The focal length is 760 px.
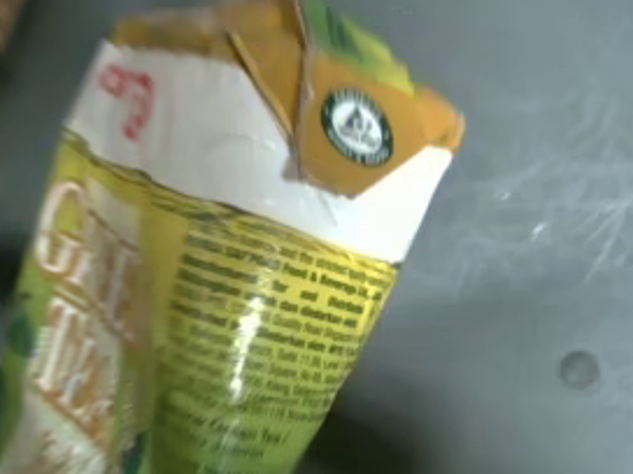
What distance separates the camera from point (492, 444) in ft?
0.469

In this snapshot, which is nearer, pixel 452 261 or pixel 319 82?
pixel 319 82

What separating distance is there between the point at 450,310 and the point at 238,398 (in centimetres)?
6.2

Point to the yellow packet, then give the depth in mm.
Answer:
(196, 393), 90 mm

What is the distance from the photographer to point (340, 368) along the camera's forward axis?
0.096 m

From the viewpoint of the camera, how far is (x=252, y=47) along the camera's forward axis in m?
0.088

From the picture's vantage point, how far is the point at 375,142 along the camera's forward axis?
9.1cm

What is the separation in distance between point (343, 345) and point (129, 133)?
0.125 ft

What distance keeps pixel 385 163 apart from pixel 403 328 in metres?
0.058

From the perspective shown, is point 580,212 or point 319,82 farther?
point 580,212

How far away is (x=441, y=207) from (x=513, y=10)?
36 millimetres

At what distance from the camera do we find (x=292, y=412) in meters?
0.093

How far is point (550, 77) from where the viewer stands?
5.40 inches

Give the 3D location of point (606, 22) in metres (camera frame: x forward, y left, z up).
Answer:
(0.136, -0.050, 0.037)

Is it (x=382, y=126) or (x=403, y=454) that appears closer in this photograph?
(x=382, y=126)

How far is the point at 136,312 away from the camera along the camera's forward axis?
0.097 m

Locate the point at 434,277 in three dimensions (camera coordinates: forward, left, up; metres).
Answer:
(0.141, -0.021, -0.008)

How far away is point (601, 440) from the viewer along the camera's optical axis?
141 mm
